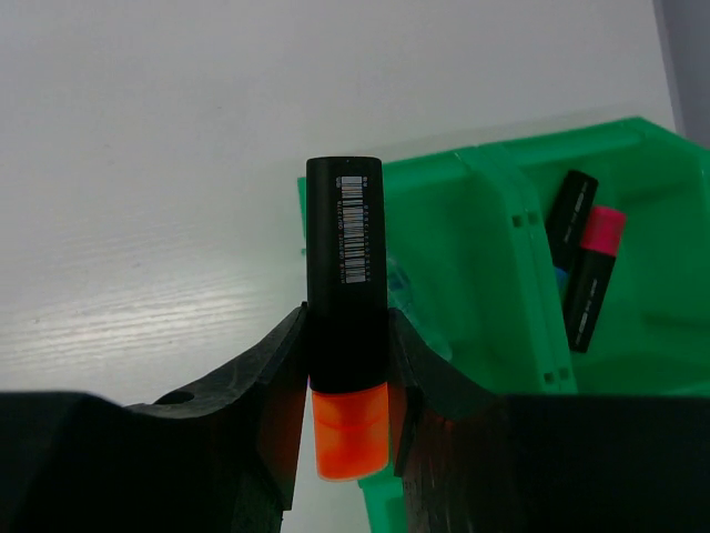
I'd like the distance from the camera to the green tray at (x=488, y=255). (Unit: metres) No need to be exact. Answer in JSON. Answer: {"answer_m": 0.28}
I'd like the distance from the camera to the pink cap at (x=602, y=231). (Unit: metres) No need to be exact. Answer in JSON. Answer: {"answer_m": 0.31}
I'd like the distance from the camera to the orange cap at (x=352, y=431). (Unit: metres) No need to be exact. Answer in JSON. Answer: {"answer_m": 0.14}
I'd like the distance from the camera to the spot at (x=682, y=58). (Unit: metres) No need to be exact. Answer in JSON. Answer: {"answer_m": 0.36}
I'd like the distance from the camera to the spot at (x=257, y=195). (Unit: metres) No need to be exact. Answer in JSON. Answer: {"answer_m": 0.30}
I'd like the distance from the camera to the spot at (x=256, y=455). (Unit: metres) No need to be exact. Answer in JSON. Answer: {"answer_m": 0.07}
